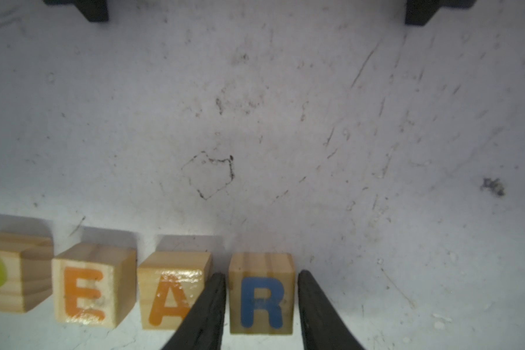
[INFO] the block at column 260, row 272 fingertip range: 12 mm
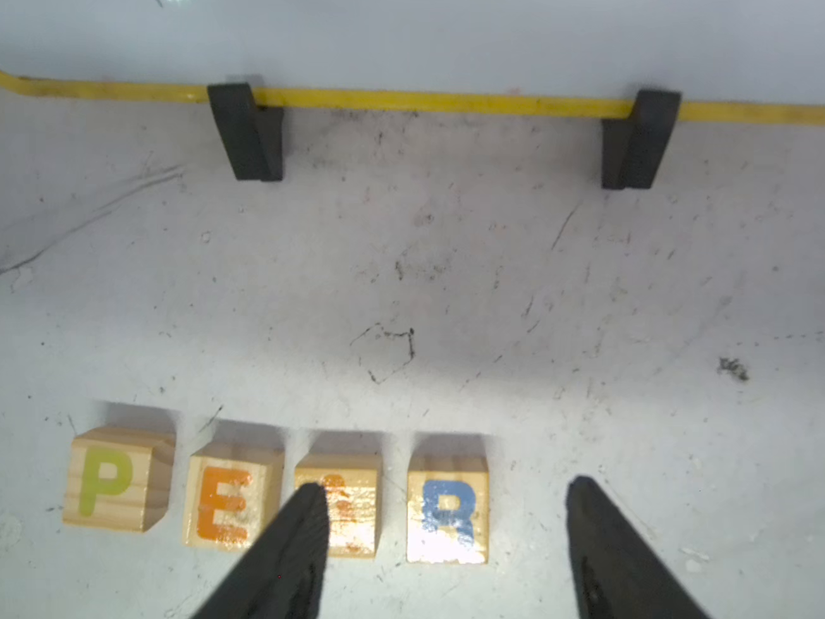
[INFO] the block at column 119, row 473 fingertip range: 133 mm
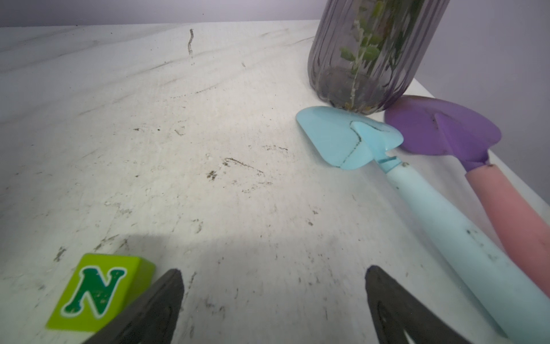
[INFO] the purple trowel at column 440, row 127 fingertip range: 174 mm
